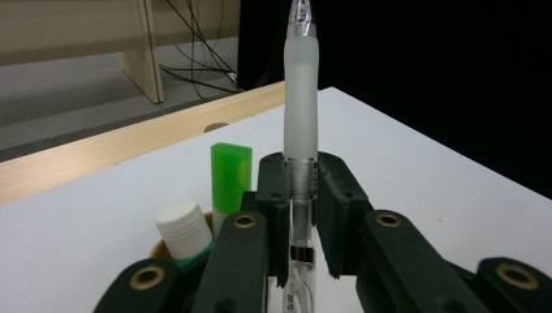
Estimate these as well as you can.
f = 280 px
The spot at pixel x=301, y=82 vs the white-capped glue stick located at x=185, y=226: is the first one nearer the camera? yes
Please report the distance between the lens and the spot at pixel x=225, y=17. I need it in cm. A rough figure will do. 164
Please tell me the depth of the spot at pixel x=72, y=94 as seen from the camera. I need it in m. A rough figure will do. 1.64
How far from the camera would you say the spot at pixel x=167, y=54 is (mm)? 2166
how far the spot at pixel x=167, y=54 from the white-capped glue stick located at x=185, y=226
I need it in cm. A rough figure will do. 231
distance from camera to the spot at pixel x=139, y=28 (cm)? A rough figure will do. 140
